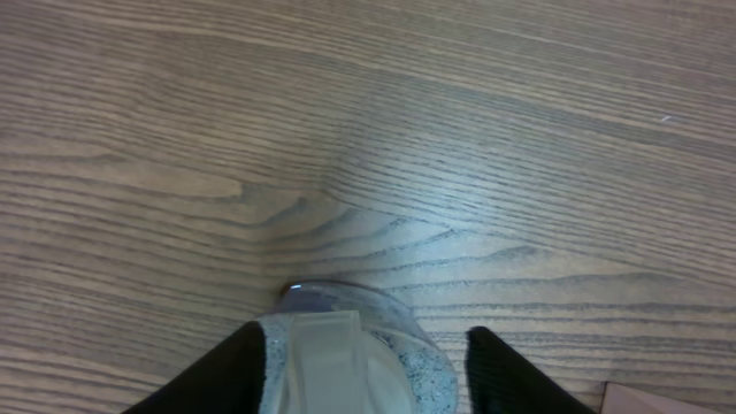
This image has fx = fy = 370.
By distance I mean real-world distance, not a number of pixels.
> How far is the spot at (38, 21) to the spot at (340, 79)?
19.1cm.
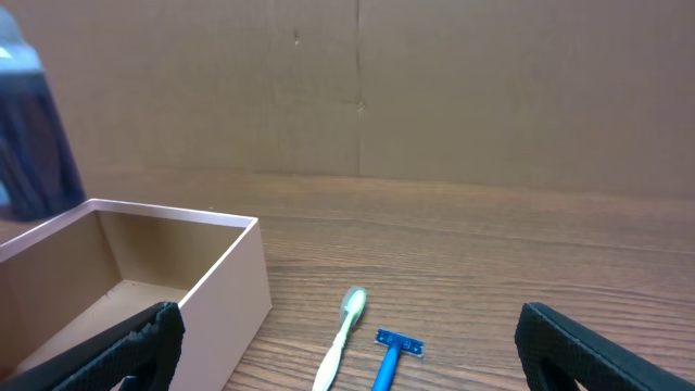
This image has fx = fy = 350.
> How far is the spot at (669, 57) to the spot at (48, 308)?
79.3cm.
